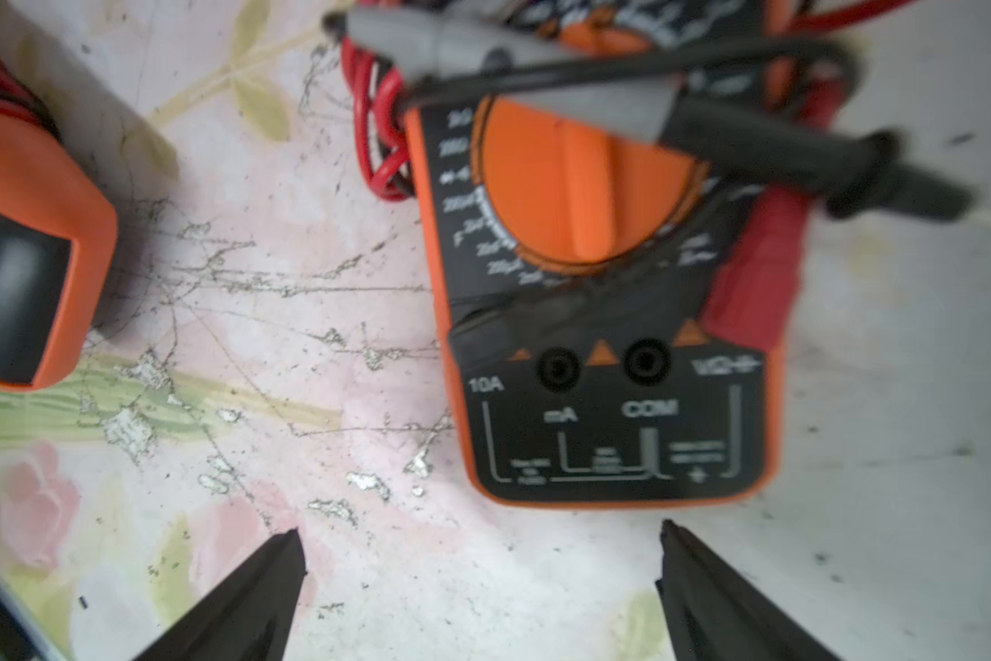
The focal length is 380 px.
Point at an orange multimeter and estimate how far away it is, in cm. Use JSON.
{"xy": [22, 217], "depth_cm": 11.1}
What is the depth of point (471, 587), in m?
0.133
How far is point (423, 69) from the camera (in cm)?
6.9
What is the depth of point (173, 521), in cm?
16.4
